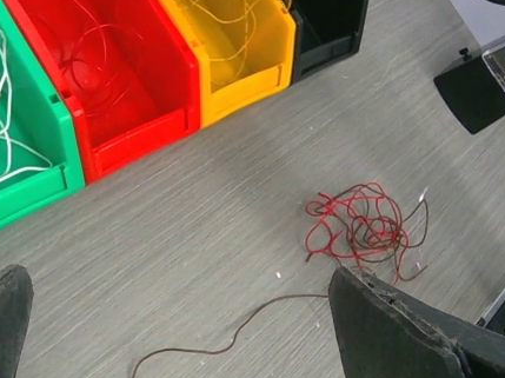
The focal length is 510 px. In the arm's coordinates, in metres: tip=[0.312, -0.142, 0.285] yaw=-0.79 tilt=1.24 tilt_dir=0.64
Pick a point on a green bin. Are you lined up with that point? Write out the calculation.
Green bin: pixel (11, 198)
Where the gripper would land if lowered straight down: (54, 348)
Gap right in the picture ≈ -0.046 m
Gap up in the picture ≈ 0.099 m
Picture right, in the arm's axes = (cos(yaw), sin(yaw)) = (cos(-0.79), sin(-0.79)) = (0.704, -0.710)
Picture up, in the arm's axes = (-sin(yaw), cos(yaw)) = (0.710, 0.704)
Move = gap right × picture right + gap up × picture up = -0.046 × (0.704, -0.710) + 0.099 × (0.710, 0.704) = (0.038, 0.102) m
Target = tip + move = (0.312, -0.142) + (0.038, 0.102) = (0.350, -0.040) m
Distance to move = √(0.038² + 0.102²) = 0.109 m
Lined up (within 0.02 m)? 0.109 ≥ 0.02, so no
